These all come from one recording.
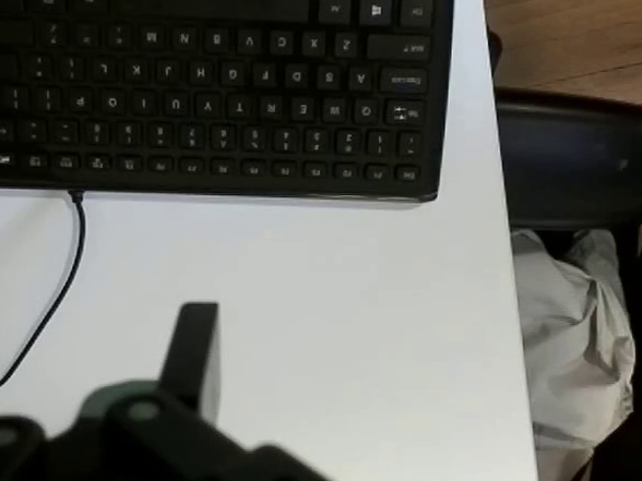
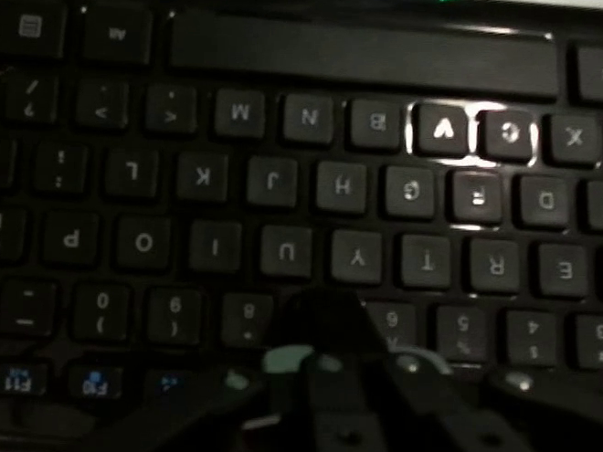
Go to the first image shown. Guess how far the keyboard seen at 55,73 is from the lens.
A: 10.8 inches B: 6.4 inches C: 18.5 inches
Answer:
C
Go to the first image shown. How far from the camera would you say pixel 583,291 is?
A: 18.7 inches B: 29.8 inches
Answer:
B
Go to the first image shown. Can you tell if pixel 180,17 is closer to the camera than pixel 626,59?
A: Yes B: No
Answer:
A
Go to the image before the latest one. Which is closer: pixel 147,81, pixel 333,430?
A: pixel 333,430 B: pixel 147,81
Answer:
B
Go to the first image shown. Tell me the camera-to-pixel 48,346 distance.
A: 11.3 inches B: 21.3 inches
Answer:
B
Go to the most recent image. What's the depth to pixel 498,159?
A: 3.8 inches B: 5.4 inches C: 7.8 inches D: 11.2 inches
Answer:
C
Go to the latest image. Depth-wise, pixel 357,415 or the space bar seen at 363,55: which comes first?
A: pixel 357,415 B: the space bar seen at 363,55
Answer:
A
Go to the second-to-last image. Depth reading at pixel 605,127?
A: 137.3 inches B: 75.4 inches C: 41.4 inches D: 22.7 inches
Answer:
D
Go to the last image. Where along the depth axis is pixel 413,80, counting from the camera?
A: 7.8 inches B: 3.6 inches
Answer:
A
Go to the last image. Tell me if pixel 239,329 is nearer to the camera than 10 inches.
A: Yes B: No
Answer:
A
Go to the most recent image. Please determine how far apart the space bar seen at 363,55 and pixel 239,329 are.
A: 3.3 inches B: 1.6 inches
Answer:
A
